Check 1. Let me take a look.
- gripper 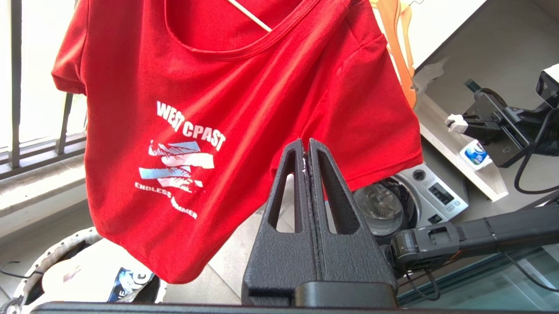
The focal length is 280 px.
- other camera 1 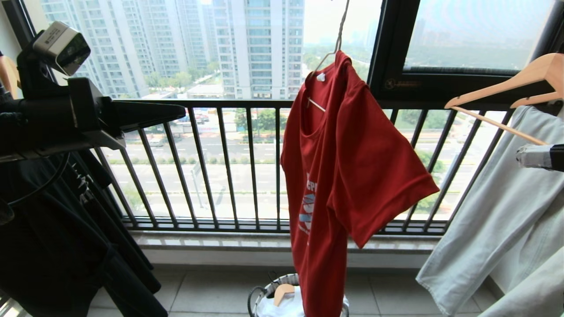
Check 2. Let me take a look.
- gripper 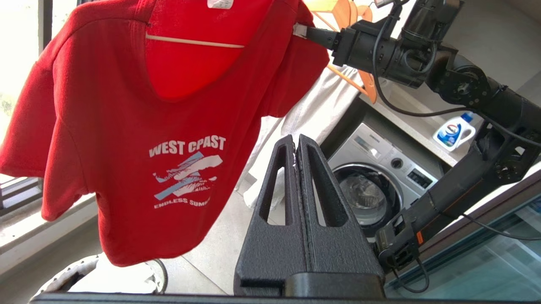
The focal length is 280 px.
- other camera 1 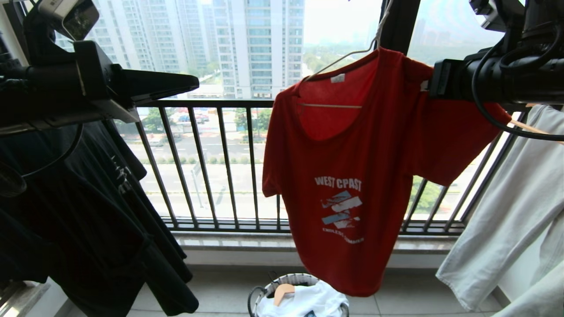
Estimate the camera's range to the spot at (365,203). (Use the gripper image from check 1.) 1655mm
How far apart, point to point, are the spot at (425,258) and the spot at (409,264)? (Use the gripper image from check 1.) 37mm
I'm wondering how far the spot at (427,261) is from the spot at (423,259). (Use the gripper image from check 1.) 13mm
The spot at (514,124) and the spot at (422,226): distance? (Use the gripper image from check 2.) 244mm
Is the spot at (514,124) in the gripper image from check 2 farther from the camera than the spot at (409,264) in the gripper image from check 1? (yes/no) no
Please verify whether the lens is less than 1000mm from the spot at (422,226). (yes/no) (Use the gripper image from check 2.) yes
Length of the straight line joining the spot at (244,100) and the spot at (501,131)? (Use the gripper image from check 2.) 403mm
